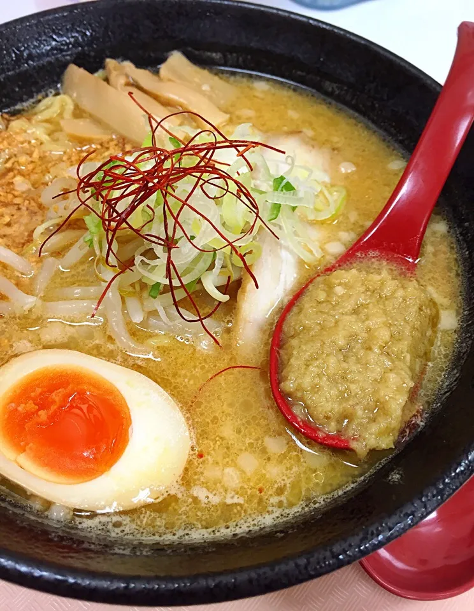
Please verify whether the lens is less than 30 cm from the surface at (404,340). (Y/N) Y
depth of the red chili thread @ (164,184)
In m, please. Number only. 0.212
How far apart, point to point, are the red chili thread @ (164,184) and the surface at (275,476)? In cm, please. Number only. 8.7
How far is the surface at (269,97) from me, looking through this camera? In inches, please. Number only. 10.9
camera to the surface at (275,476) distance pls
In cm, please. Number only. 19.5
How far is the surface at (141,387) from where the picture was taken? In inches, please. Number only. 7.8
